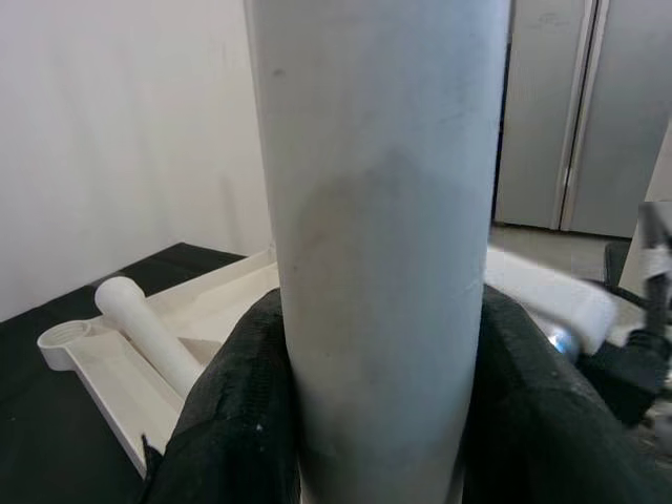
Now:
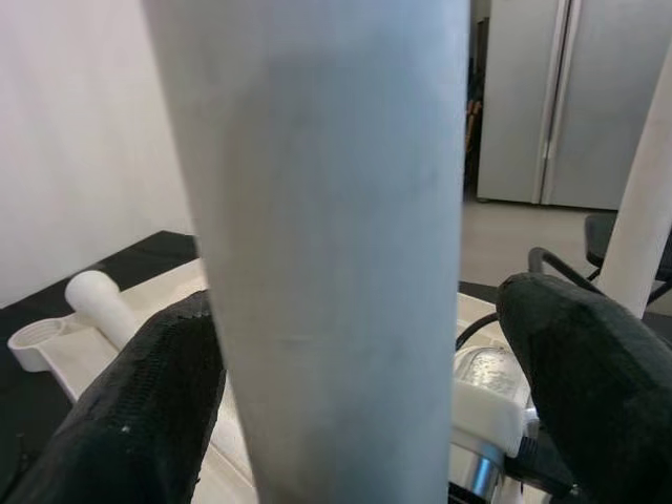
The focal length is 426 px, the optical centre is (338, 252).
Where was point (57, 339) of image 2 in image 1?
[82, 340]
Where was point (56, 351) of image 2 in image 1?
[81, 351]
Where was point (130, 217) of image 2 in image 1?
[156, 227]
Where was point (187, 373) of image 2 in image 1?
on the gripper
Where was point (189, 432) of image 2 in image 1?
on the gripper
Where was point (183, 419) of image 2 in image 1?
on the gripper
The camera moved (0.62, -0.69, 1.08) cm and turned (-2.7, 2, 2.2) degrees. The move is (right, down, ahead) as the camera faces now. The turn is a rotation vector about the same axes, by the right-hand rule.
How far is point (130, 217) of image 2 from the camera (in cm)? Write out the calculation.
In image 1: (156, 227)
Lens distortion: small
With the camera's turn undone = (156, 227) rotated by (2.7, -2, -2.2) degrees = (136, 214)
Shift in x = 136 − 130 = 6 px, too small to triangulate
Estimated depth ≈ 76.1 cm
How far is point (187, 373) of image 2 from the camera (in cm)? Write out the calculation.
In image 1: it moves with the camera, so can't triangulate
Estimated depth ≈ 7.3 cm
